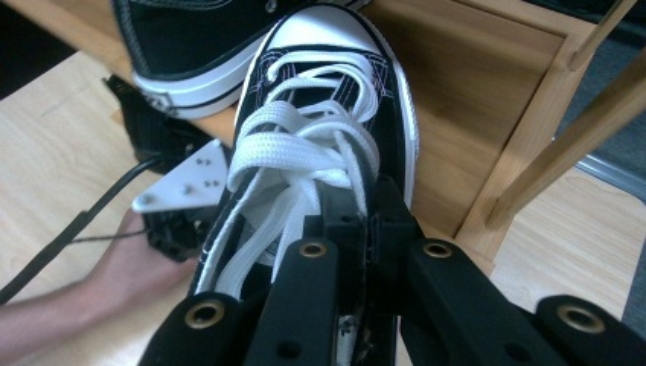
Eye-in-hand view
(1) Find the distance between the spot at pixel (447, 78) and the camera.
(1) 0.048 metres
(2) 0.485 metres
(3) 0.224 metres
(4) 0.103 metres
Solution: 3
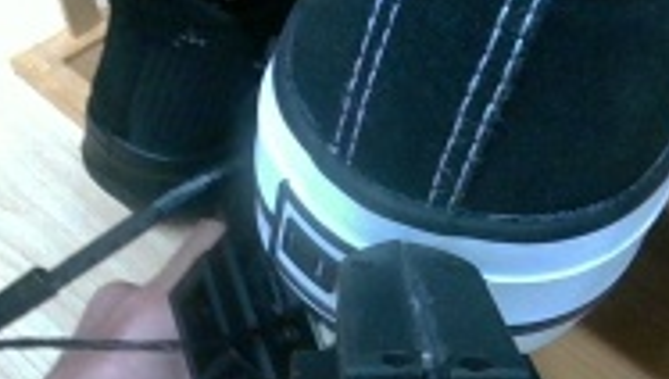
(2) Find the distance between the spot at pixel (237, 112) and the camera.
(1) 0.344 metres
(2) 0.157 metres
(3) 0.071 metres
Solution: 1
